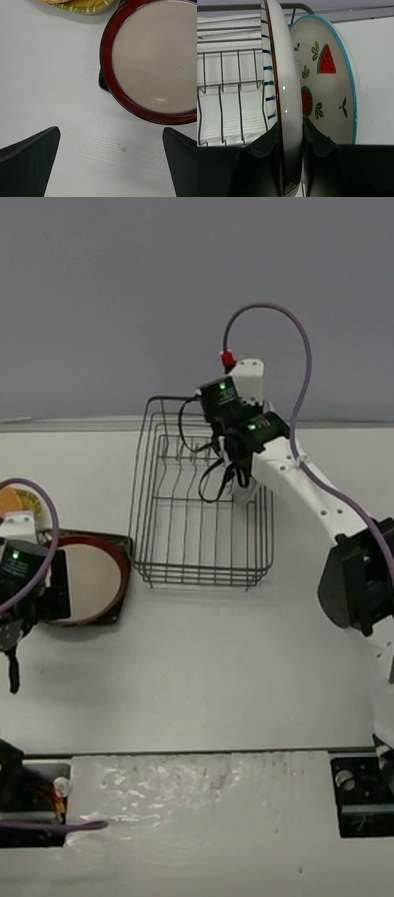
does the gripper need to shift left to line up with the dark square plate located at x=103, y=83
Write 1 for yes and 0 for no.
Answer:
1
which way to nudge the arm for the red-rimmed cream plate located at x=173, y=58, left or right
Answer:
right
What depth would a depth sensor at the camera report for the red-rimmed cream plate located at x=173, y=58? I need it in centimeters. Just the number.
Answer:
25.9
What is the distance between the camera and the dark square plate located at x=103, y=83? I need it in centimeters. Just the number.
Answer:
27.5
